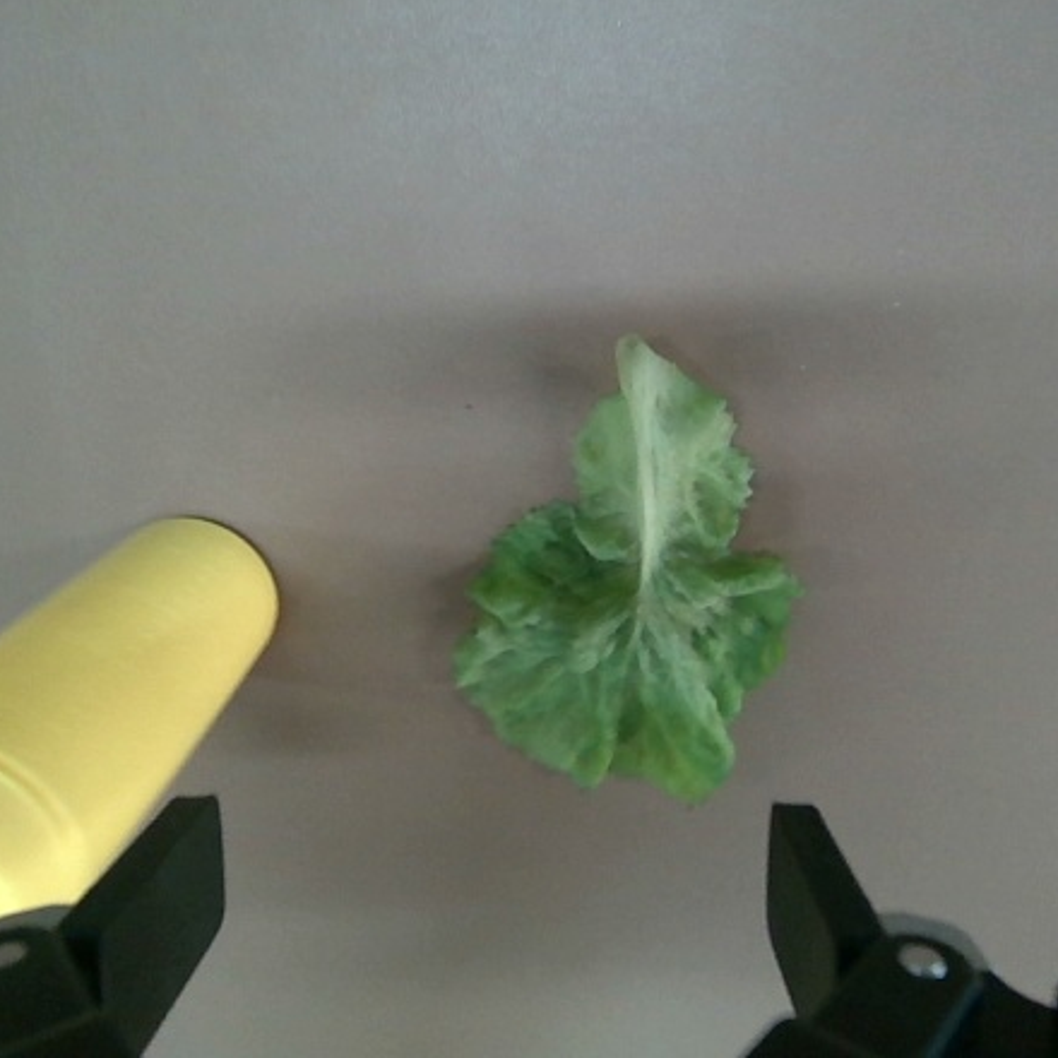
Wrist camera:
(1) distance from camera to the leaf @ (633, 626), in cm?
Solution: 33
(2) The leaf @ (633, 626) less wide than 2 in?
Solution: No.
